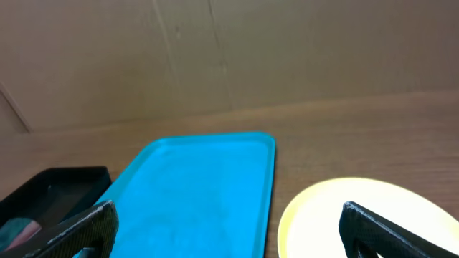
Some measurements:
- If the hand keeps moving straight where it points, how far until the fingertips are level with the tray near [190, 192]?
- Around 24.3 cm.
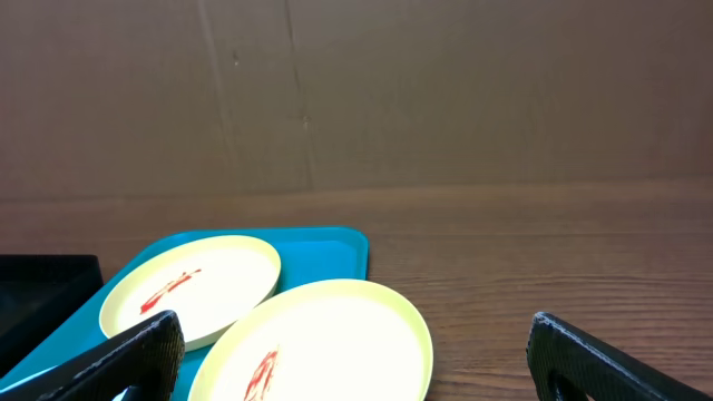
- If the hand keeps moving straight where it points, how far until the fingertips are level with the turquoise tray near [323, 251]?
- Around 31.9 cm.
